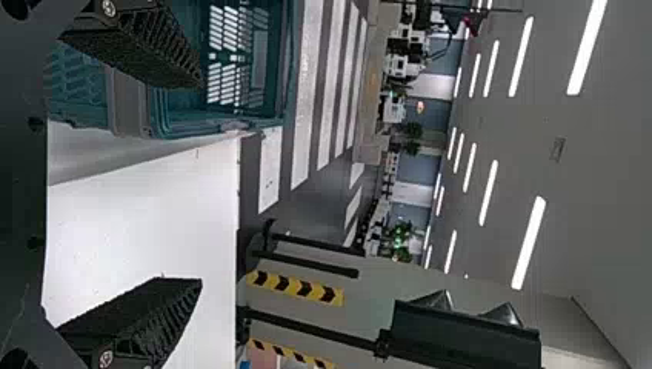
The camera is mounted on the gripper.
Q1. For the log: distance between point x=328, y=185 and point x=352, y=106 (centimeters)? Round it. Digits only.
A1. 165

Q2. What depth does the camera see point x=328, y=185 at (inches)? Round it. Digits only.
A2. 201

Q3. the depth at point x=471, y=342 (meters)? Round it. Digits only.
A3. 1.66

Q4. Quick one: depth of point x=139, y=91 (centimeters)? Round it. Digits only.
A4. 26

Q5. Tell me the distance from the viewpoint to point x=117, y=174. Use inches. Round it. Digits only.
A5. 17

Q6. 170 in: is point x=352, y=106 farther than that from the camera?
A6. Yep.

